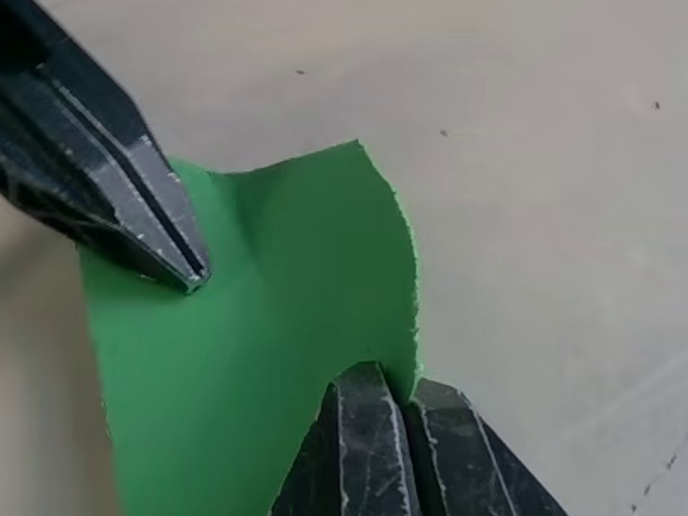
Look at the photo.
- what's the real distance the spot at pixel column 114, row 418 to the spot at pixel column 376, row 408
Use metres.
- roughly 0.058 m
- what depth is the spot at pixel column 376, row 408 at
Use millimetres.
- roughly 78 mm
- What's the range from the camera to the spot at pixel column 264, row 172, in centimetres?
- roughly 14.9 cm
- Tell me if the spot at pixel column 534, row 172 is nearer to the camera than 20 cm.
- yes
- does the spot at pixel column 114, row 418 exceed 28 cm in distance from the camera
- no
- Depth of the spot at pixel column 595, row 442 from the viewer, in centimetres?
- roughly 11.3 cm
